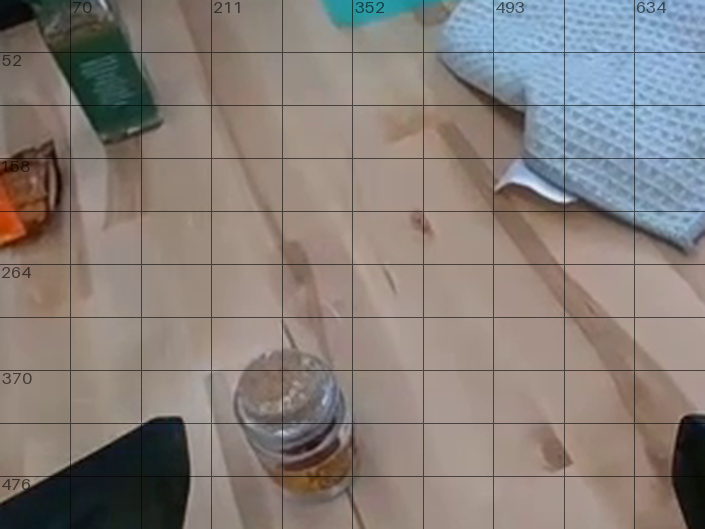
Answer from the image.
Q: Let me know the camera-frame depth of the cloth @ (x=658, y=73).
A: around 41.0 cm
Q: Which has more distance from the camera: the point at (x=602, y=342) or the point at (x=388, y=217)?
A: the point at (x=388, y=217)
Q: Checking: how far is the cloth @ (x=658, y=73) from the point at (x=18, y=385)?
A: around 36.3 cm
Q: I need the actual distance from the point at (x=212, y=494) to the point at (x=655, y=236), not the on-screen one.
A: around 23.7 cm
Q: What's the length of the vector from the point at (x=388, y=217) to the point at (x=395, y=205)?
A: around 1.0 cm
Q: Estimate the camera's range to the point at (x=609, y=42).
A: around 43.7 cm
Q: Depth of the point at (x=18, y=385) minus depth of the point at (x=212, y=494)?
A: around 6.3 cm
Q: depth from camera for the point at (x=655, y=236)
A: around 37.1 cm
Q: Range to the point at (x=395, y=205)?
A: around 42.1 cm
